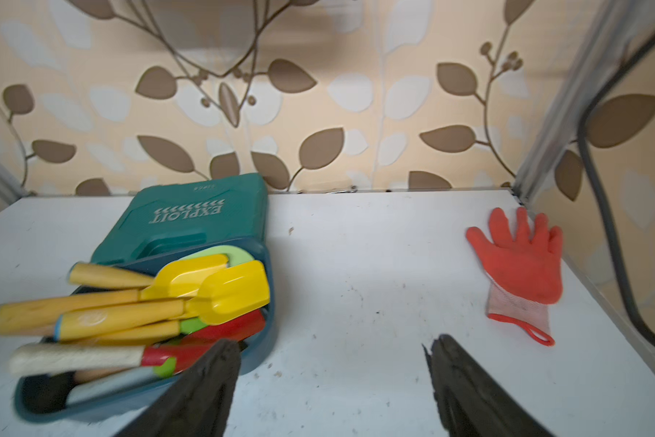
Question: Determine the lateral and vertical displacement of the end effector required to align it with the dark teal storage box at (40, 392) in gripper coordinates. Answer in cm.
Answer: In the end effector's frame, pointing the fingers straight at the dark teal storage box at (40, 392) calls for a shift of 29.2 cm left and 17.3 cm down.

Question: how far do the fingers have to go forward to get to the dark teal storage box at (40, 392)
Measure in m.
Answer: Approx. 0.081 m.

